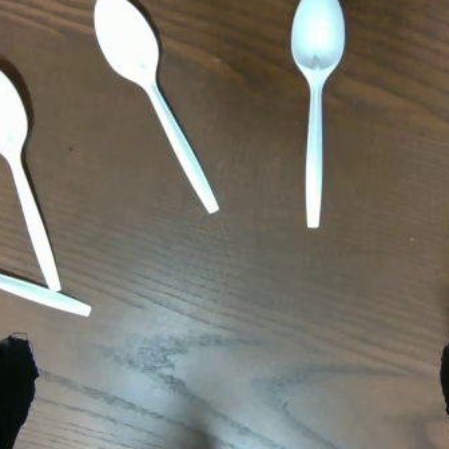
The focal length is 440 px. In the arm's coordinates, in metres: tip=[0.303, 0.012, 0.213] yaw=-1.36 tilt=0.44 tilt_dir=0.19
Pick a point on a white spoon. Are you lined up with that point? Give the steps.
White spoon: pixel (317, 23)
Spot straight below the gripper: (228, 251)
Offset right in the picture ~ 0.059 m
Offset up in the picture ~ 0.161 m
Picture right, in the arm's axes = (cos(yaw), sin(yaw)) = (cos(-1.36), sin(-1.36)) = (0.209, -0.978)
Picture up, in the arm's axes = (-sin(yaw), cos(yaw)) = (0.978, 0.209)
Move = offset right * picture right + offset up * picture up = 0.059 * (0.209, -0.978) + 0.161 * (0.978, 0.209) = (0.170, -0.024) m
Target = tip + move = (0.303, 0.012) + (0.170, -0.024) = (0.473, -0.012) m
Length of the move = sqrt(0.170**2 + (-0.024)**2) = 0.172 m
Lined up (within 0.02 m)? 0.172 >= 0.02, so no
